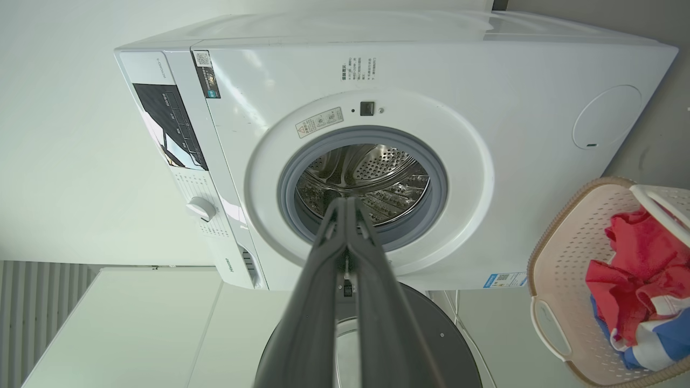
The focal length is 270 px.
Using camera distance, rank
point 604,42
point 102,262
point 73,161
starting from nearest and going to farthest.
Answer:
point 604,42
point 73,161
point 102,262

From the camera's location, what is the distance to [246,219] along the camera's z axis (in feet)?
1.829

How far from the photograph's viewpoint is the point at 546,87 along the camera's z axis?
1.262ft

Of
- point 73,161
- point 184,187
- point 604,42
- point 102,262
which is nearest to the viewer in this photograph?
point 604,42

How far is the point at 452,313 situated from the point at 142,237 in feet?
5.231

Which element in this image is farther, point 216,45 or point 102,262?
point 102,262

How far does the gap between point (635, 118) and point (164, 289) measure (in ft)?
5.802

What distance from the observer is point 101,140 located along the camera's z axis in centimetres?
99.4

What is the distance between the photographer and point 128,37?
30.86 inches

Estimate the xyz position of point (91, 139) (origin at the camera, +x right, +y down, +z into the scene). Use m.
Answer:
(-0.954, -0.191, 0.988)

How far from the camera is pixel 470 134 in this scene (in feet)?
1.469

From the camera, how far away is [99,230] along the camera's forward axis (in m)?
1.304

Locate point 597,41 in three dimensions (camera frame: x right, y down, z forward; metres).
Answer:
(0.354, -0.206, 0.352)

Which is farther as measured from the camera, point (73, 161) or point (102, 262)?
point (102, 262)

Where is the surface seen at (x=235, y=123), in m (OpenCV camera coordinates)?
(-0.170, -0.105, 0.422)

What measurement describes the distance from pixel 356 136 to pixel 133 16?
0.820m

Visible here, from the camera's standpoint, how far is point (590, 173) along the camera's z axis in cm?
48.2

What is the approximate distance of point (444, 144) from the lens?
463 mm

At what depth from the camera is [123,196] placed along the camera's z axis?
116.2 cm

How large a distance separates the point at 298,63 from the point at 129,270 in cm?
167.9

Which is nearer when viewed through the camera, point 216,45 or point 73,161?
point 216,45

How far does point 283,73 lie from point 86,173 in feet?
4.009

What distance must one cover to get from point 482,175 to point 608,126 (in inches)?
8.20
